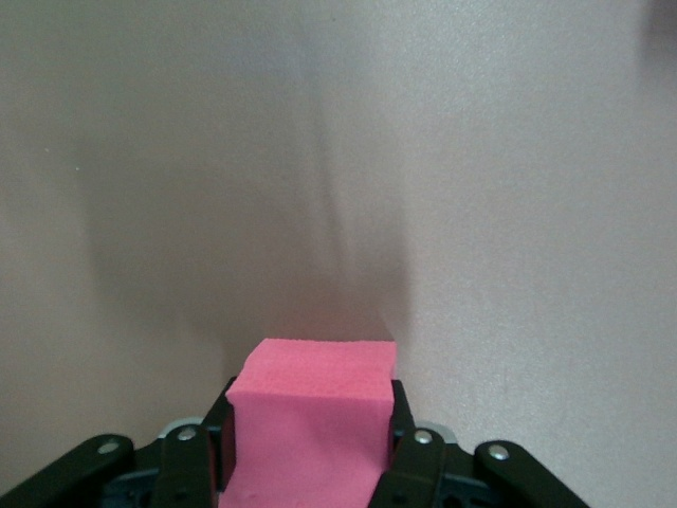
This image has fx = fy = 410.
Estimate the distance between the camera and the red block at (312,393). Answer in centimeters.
12.8
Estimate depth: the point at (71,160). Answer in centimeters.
18.8
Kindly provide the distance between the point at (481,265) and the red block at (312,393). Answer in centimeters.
9.3
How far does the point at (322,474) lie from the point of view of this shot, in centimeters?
12.9
